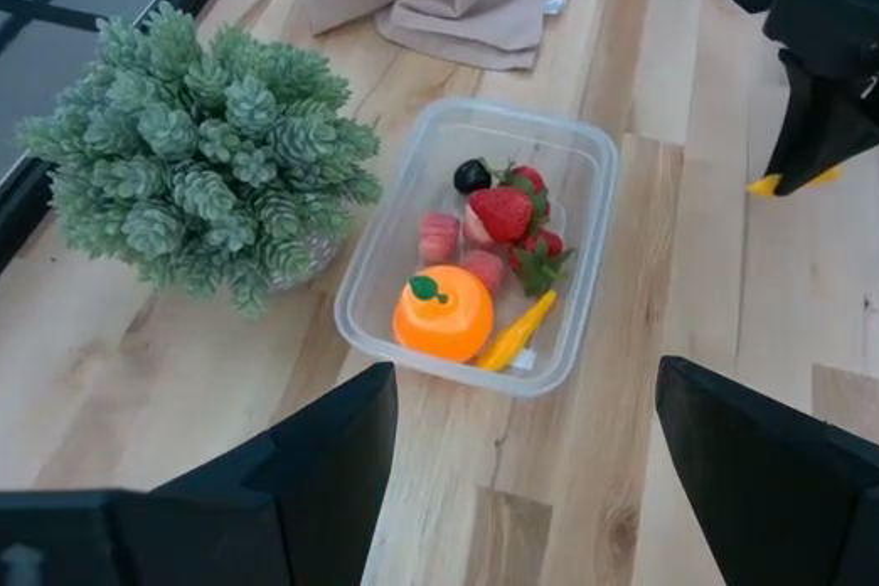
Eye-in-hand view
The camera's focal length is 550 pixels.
If the hand keeps moving straight where it points, how far until the fingertips are level with the green leaf near (423, 288)? Use inches. A rough figure will do. Reply in plain English.
Answer: About 7 inches along the axis.
gripper axis vs the green leaf near (423, 288): inside 1 inch?
Answer: no
Gripper tips nearest to the small dark round berry near (470, 175) or the red toy strawberry near (502, 213)? Reply in plain English.
Answer: closer: the red toy strawberry
